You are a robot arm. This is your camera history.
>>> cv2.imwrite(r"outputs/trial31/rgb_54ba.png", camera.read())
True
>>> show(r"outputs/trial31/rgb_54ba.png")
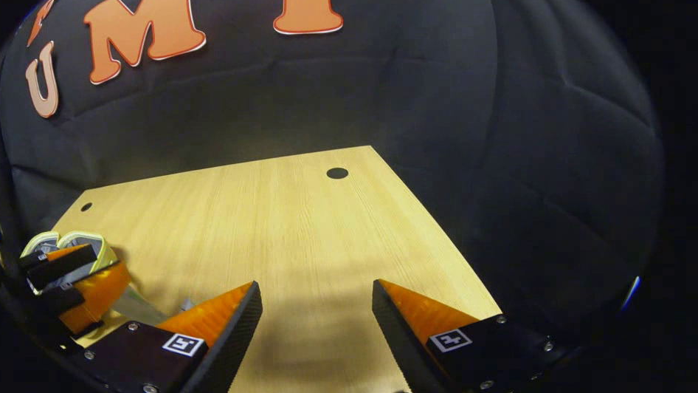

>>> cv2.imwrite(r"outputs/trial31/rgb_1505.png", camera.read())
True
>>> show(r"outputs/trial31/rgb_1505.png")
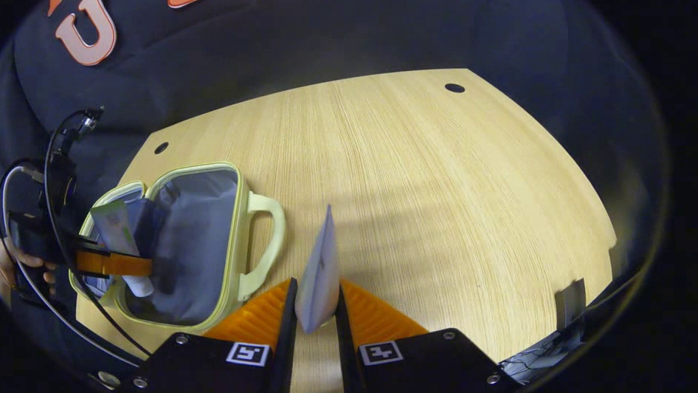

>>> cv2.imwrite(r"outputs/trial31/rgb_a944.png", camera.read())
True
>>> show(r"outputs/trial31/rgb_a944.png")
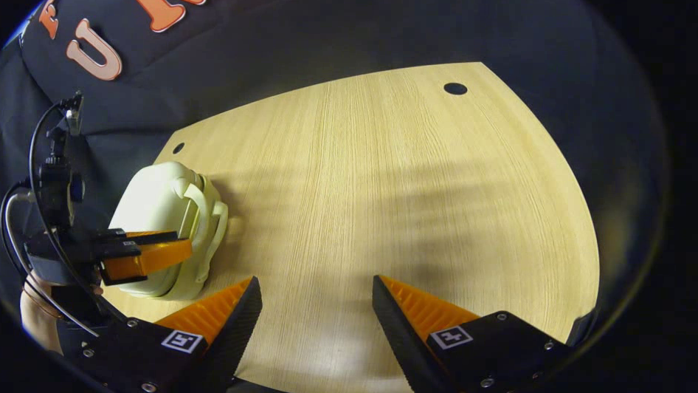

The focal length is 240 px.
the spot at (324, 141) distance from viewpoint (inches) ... 18.6
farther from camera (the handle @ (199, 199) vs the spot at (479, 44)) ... spot at (479, 44)
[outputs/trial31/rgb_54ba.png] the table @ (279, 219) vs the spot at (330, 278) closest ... spot at (330, 278)
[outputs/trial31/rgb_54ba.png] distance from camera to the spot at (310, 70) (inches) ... 19.7
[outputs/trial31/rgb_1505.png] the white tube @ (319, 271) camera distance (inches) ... 4.6
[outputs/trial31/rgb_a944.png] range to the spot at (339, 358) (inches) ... 9.7
